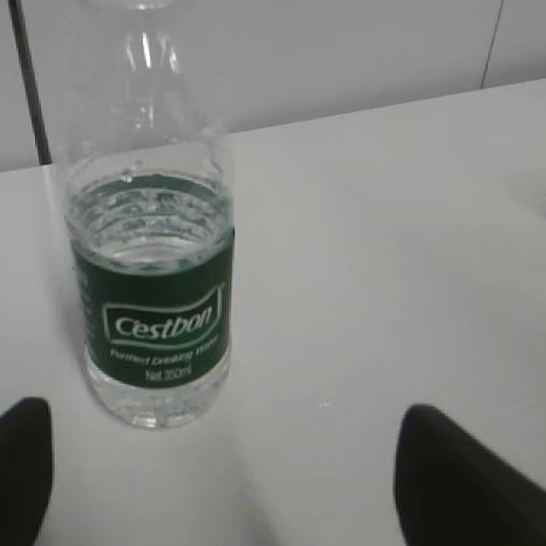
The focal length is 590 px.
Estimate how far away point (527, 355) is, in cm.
26.7
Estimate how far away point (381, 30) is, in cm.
48.3
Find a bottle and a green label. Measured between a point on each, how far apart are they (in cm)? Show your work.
Bottle: pixel (142, 208), depth: about 18.5 cm
Green label: pixel (155, 327), depth: about 19.7 cm
Difference across the image: about 3.8 cm
Depth difference = 19.7 - 18.5 = 1.2 cm
Distance = sqrt(difference across the image^2 + depth difference^2) = sqrt(3.8^2 + 1.2^2) = 4.0 cm
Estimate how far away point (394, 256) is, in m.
0.329
